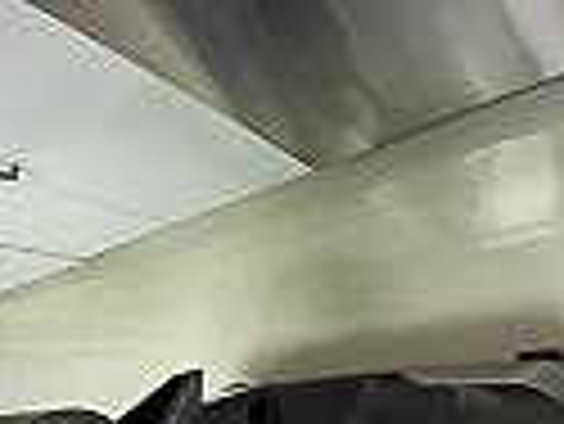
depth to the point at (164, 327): 121.1 cm
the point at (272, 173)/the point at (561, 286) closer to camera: The point at (561, 286)
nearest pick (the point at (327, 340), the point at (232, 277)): The point at (327, 340)
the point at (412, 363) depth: 77.9 cm
